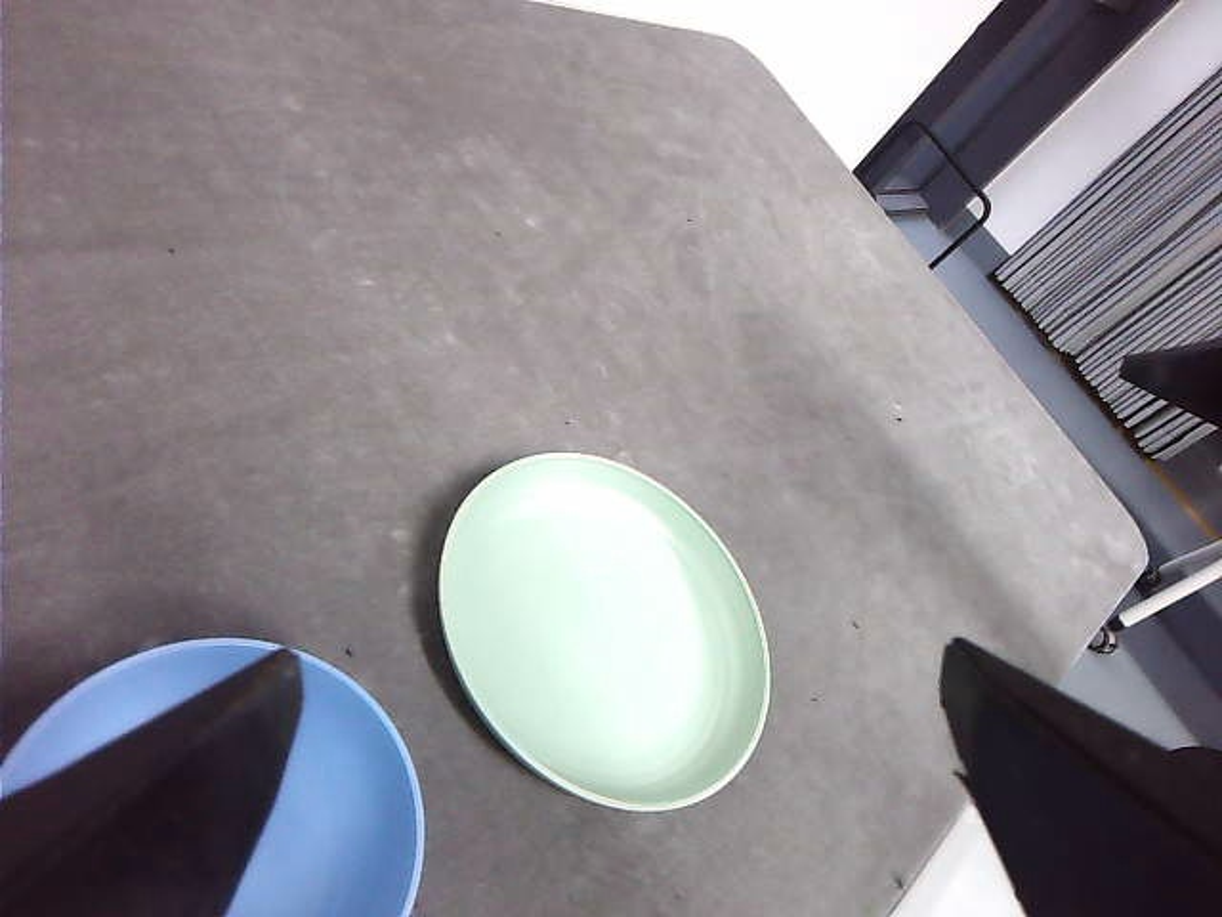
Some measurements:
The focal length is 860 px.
### What distance separates the plate at (606,627) from the camera? Give it in millimetres.
470 mm.

### More than 300 mm wide: is that true of the plate at (606,627)?
No.

